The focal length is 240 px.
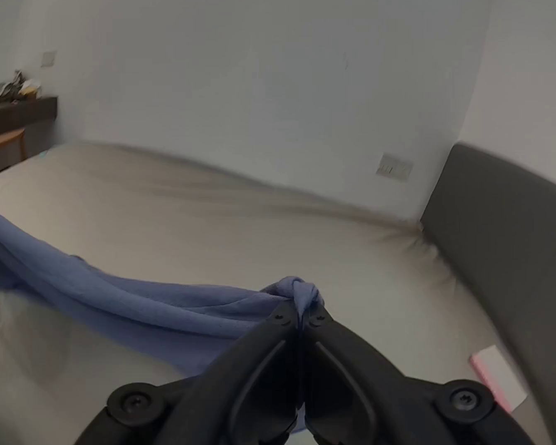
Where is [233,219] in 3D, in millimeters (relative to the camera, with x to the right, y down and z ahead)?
(-142, -9, 758)

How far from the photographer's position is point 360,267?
27.44 inches

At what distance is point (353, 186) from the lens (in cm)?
109.3

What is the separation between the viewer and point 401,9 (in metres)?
0.659

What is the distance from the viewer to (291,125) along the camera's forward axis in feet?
3.203

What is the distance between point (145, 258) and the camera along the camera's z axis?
0.506m

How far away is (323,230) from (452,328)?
1.779ft

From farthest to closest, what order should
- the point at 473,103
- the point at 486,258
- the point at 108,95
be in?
the point at 108,95 > the point at 473,103 > the point at 486,258

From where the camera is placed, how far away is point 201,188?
889mm

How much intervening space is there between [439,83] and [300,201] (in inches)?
34.87

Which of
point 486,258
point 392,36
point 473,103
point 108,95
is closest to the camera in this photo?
point 486,258

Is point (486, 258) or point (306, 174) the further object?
point (306, 174)

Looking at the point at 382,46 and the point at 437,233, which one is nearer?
the point at 382,46

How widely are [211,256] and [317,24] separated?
3.216 ft

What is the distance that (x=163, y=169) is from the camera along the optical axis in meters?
0.945

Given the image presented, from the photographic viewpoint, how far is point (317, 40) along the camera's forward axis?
78.7 cm

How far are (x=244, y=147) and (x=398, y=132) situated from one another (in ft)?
2.361

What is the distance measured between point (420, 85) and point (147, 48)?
130.6cm

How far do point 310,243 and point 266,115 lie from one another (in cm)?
59.2

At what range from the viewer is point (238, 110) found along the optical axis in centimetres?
95.6

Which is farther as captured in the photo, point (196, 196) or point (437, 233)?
point (437, 233)

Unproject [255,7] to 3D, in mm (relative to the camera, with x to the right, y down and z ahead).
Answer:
(-119, -904, 726)

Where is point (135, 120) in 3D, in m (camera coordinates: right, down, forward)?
(-0.731, -0.496, 0.991)
